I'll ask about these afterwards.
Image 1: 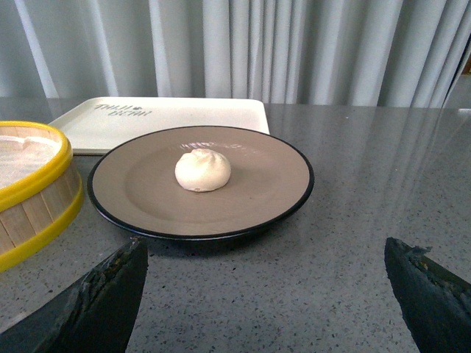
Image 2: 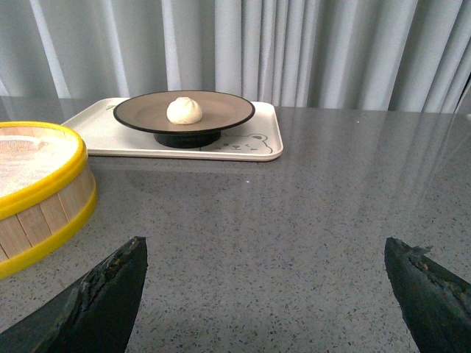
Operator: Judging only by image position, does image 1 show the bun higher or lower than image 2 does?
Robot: Lower
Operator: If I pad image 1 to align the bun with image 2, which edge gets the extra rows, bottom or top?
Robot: Bottom
